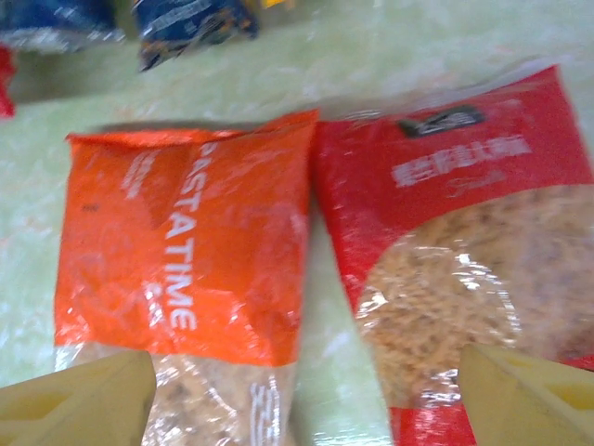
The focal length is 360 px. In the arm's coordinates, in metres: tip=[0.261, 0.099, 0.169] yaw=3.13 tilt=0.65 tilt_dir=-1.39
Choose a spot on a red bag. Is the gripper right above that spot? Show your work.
Red bag: pixel (445, 195)
Going straight down, the gripper lands at: (338, 322)
Error right in the picture ≈ 0.063 m
Error up in the picture ≈ 0.069 m
Picture right, in the arm's axes = (cos(yaw), sin(yaw)) = (cos(3.13), sin(3.13)) = (-1.000, 0.012)
Picture up, in the arm's axes = (-sin(yaw), cos(yaw)) = (-0.012, -1.000)
Move = error right * picture right + error up * picture up = 0.063 * (-1.000, 0.012) + 0.069 * (-0.012, -1.000) = (-0.064, -0.068) m
Target = tip + move = (0.261, 0.099) + (-0.064, -0.068) = (0.197, 0.031) m
Distance to move = sqrt((-0.064)^2 + (-0.068)^2) = 0.093 m
Lined up (within 0.02 m)? 0.093 >= 0.02, so no
